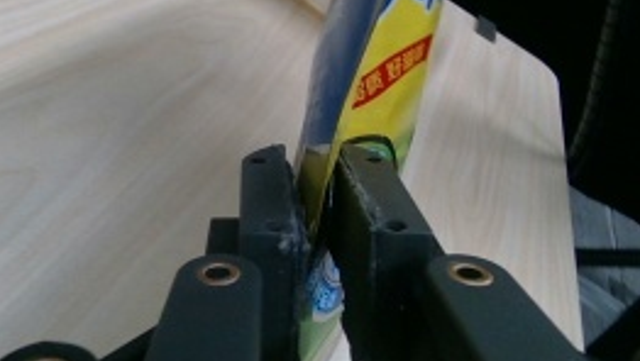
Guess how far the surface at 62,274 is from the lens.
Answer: I'd say 160 mm.
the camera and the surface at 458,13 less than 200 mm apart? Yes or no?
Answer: No
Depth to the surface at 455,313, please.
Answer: 67 mm or so.
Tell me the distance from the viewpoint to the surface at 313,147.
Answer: Roughly 108 mm from the viewpoint.
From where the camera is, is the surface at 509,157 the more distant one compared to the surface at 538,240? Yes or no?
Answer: Yes
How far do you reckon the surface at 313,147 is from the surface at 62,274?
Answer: Around 102 mm, point to point.
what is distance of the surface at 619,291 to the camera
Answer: 1563 mm.
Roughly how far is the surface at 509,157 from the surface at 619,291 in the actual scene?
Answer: It comes to 1422 mm.
